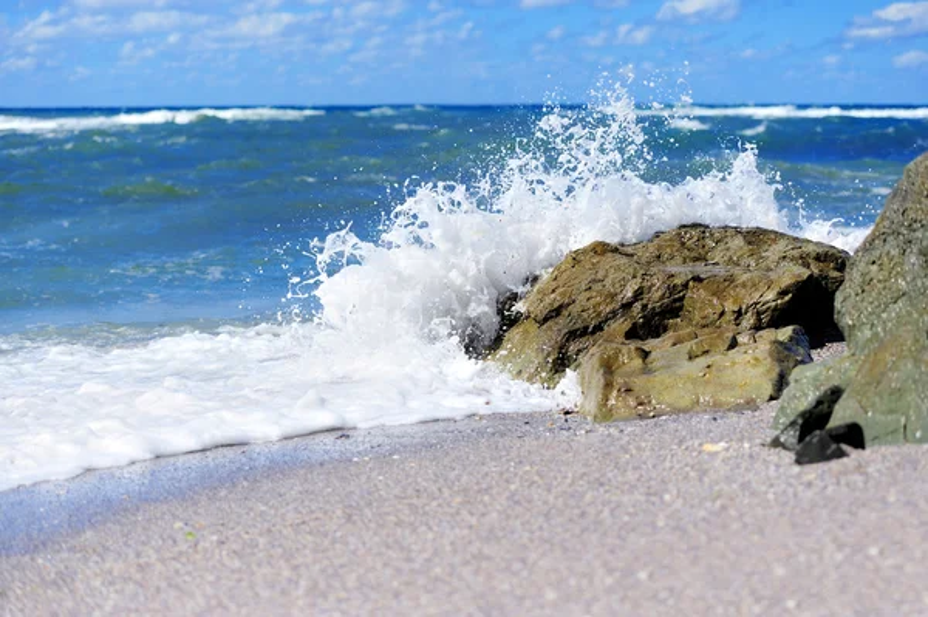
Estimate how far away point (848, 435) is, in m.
4.17
